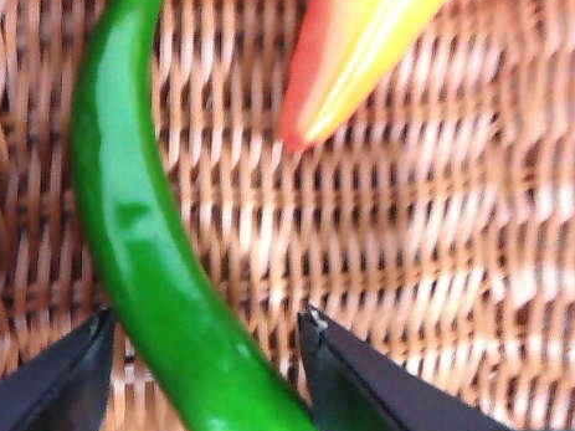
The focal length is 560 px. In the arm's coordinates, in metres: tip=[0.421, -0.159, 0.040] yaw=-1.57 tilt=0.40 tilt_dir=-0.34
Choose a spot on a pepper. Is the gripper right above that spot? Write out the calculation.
Pepper: at (163, 273)
Going straight down, the gripper lands at: (207, 325)
Error right in the picture ≈ -0.011 m
Error up in the picture ≈ 0.013 m
Picture right, in the arm's axes = (cos(yaw), sin(yaw)) = (cos(-1.57), sin(-1.57)) = (0.001, -1.000)
Picture up, in the arm's axes = (-sin(yaw), cos(yaw)) = (1.000, 0.001)
Move = error right × picture right + error up × picture up = -0.011 × (0.001, -1.000) + 0.013 × (1.000, 0.001) = (0.013, 0.011) m
New position = tip + move = (0.421, -0.159) + (0.013, 0.011) = (0.434, -0.148) m
Length of the move = √(0.013² + 0.011²) = 0.017 m
Lined up (within 0.02 m)? 0.017 < 0.02, so yes
